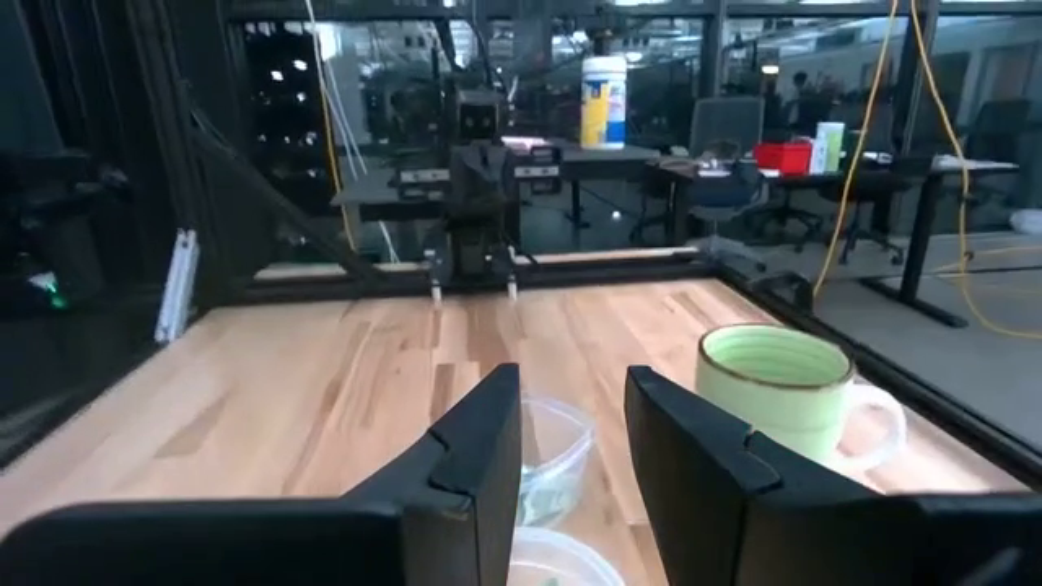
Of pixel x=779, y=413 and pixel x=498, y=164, pixel x=498, y=164 is higher.
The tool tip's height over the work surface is 0.20 meters.
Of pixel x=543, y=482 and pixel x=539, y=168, pixel x=539, y=168 is higher.
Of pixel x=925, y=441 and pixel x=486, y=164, pixel x=925, y=441 is lower.
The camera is 0.25 meters above the work surface.
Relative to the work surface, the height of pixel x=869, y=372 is 0.00 meters.
